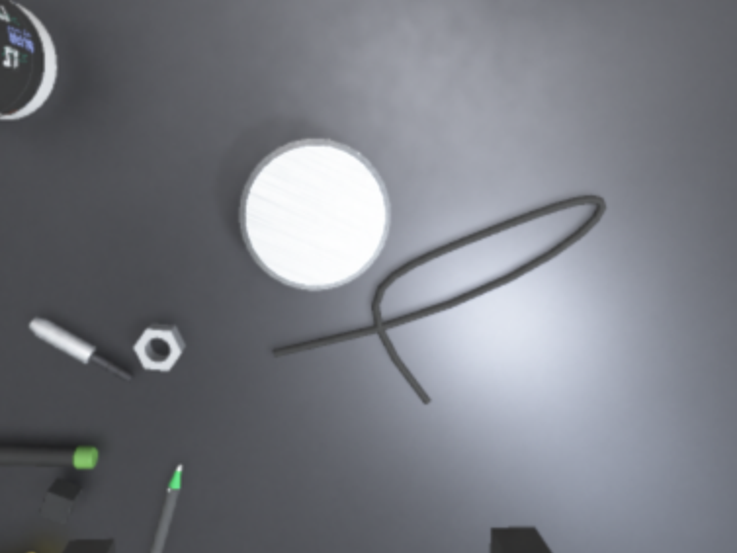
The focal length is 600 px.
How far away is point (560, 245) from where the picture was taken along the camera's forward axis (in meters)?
0.38

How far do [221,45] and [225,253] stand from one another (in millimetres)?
121

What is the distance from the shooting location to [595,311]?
1.300 ft

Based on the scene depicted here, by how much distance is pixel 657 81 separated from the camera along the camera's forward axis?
1.216ft

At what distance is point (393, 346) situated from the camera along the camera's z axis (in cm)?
38.8

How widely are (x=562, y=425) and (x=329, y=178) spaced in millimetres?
228

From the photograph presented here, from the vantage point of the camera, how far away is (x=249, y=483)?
1.307 ft

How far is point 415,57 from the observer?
1.161 feet

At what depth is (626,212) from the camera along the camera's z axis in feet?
1.26

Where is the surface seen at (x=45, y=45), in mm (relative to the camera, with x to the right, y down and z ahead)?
(-181, -130, 321)

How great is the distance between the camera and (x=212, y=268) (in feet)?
1.20

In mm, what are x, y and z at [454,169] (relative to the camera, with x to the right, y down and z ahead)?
(51, -65, 369)
